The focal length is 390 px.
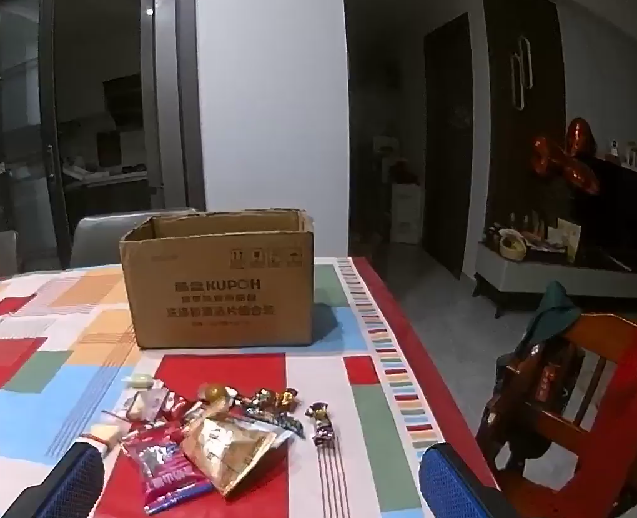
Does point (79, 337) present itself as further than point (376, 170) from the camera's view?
No

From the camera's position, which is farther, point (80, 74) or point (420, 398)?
point (80, 74)

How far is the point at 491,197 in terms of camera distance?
8.067 ft

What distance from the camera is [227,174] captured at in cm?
154.0

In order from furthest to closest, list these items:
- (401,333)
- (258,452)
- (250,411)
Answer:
1. (401,333)
2. (250,411)
3. (258,452)

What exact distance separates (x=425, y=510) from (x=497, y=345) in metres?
1.96

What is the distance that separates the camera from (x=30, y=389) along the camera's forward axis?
357 millimetres

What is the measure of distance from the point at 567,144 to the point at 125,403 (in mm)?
2999

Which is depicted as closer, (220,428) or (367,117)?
(220,428)

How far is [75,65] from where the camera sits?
9.929 ft

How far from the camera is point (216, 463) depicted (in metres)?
0.27

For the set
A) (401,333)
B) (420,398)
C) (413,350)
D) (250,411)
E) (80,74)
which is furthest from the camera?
(80,74)

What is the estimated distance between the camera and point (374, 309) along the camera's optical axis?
1.986 ft

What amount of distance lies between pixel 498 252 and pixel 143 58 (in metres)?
2.27

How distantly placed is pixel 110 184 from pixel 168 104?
86.83 inches

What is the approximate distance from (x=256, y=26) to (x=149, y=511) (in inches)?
63.82

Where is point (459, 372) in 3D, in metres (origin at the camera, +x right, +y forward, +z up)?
(0.688, 1.696, -0.507)

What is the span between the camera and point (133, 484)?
25.3cm

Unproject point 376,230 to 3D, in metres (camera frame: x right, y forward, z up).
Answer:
(0.573, 3.799, 0.292)

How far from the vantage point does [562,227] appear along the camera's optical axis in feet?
7.59

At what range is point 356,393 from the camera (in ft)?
1.31

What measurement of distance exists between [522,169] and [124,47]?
3623 millimetres

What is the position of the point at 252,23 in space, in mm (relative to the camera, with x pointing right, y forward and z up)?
(-223, 1354, 981)
